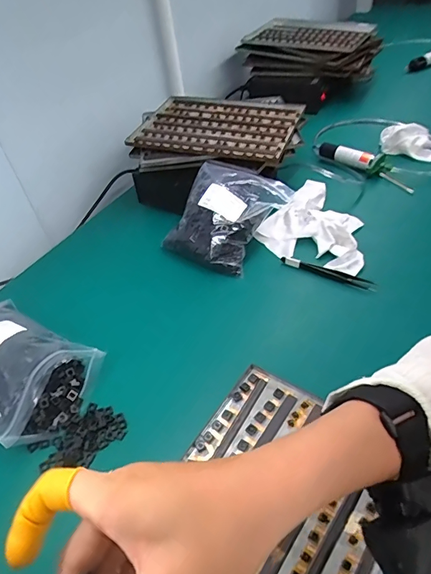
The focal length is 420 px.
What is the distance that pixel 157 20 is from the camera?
0.768m

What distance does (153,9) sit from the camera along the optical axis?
0.753 metres

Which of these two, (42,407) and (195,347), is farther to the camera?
(195,347)

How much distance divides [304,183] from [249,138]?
0.122 meters

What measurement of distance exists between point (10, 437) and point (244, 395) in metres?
0.226

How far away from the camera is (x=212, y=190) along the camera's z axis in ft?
1.873

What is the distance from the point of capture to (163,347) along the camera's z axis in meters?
0.591

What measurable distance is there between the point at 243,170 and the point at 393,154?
0.304 meters

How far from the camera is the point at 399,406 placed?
0.802ft

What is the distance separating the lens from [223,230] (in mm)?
548

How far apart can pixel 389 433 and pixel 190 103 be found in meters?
0.670

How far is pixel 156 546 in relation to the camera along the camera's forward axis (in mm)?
181

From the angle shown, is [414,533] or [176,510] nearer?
[176,510]

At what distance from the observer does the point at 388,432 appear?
232 mm

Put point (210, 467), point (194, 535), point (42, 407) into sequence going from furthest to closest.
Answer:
point (42, 407) > point (210, 467) > point (194, 535)

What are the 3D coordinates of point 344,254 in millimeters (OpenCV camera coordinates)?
(167, -41, 539)

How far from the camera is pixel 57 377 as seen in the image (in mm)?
451

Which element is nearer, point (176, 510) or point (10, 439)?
point (176, 510)

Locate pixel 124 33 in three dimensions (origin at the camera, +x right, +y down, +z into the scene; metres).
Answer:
(-0.169, -0.469, 0.773)

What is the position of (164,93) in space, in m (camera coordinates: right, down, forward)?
(-0.104, -0.390, 0.844)

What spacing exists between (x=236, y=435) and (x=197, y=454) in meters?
0.041

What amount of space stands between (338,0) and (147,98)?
1002mm

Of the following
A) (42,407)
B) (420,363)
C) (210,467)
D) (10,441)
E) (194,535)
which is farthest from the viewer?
(42,407)
